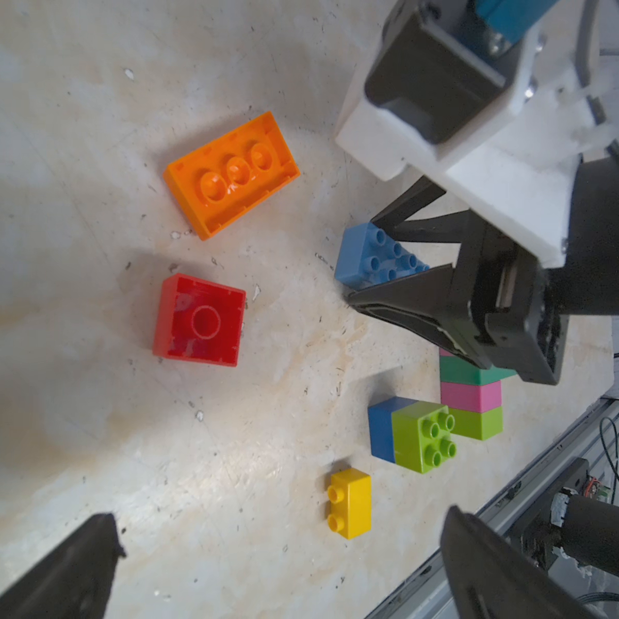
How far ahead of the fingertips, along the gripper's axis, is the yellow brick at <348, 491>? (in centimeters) Roughly 7.4 centimetres ahead of the tips.
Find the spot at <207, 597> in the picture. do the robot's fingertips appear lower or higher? In the picture, the robot's fingertips appear higher than the spot at <207, 597>.
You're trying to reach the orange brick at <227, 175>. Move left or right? Confirmed: left.
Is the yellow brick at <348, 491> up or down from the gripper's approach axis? You'd move down.
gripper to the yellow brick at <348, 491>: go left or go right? Right for the yellow brick at <348, 491>.
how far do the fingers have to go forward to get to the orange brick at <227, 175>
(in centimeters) Roughly 10.6 centimetres.
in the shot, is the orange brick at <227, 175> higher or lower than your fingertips In the shot, the orange brick at <227, 175> appears higher than the fingertips.
